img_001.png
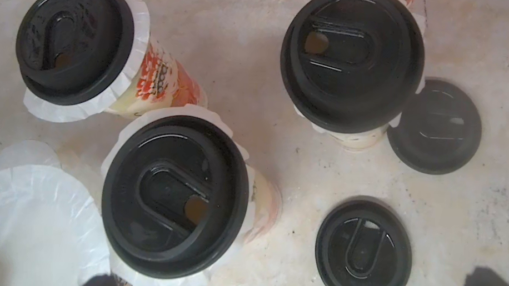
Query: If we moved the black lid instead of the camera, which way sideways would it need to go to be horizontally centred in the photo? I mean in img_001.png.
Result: left
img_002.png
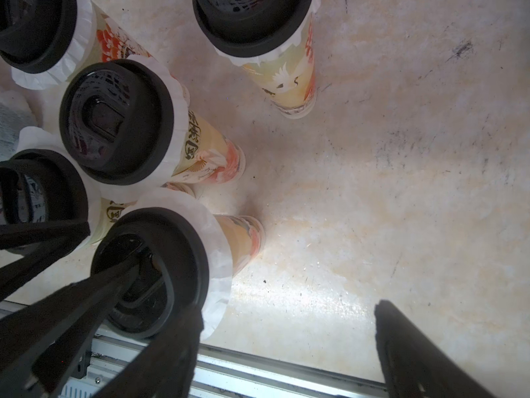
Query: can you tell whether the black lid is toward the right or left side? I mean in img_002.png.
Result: left
